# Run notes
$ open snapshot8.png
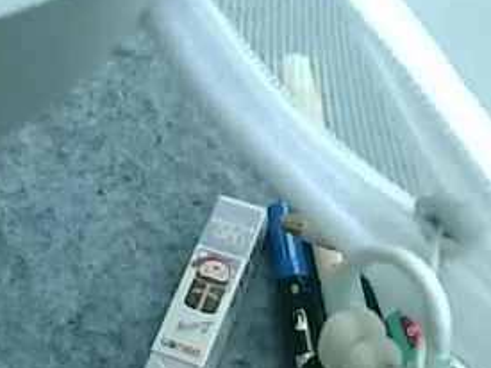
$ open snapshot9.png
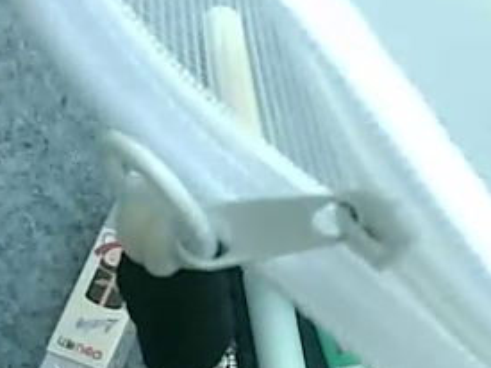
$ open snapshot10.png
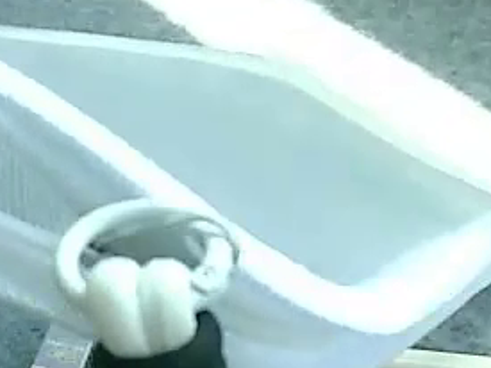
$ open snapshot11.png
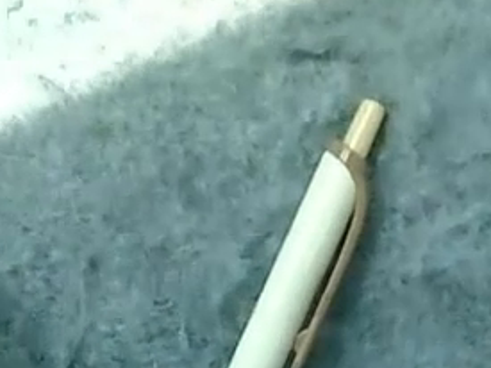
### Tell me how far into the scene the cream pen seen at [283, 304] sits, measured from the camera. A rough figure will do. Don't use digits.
Seventeen centimetres

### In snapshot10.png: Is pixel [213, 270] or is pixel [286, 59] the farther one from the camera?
Pixel [286, 59]

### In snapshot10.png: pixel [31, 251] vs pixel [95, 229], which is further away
Pixel [31, 251]

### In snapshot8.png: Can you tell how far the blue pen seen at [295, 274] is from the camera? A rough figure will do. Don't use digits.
Twenty-three centimetres

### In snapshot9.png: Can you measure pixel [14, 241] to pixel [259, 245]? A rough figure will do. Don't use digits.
Twelve centimetres

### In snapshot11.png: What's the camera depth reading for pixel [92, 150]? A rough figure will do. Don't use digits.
Nineteen centimetres

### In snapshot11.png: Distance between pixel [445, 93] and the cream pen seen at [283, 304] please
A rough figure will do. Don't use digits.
Five centimetres

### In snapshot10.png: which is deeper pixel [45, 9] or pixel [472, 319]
Pixel [45, 9]

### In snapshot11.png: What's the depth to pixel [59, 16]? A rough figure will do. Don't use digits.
Nineteen centimetres

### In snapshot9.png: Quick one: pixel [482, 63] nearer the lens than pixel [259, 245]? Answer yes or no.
No

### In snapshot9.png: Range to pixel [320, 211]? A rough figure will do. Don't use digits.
Eleven centimetres

